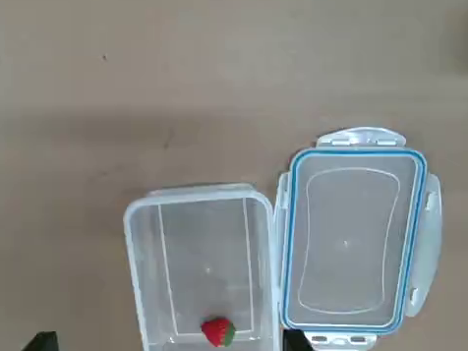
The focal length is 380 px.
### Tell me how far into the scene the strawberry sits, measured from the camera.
16.4in

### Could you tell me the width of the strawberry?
1.3in

